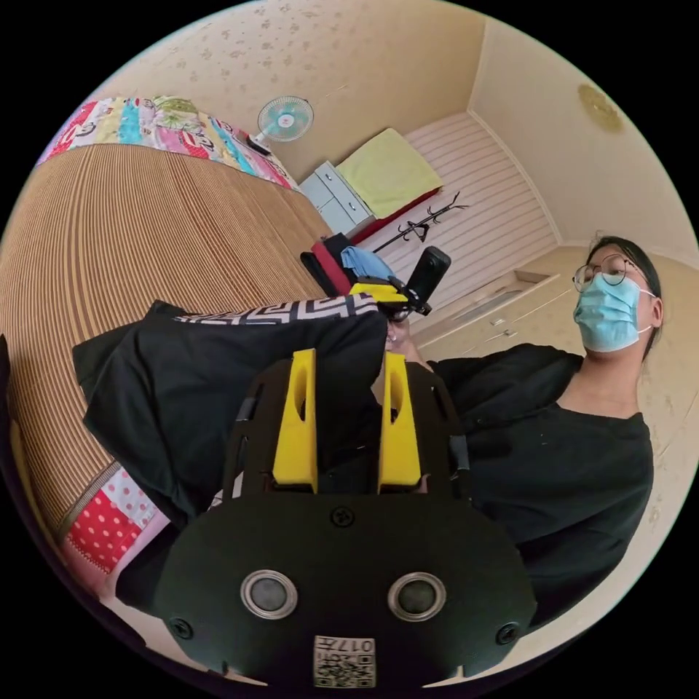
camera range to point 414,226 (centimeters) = 242
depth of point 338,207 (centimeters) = 223
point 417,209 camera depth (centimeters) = 238
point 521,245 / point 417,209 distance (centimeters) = 175
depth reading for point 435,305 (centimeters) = 303
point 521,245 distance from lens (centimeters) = 225
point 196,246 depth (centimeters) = 42
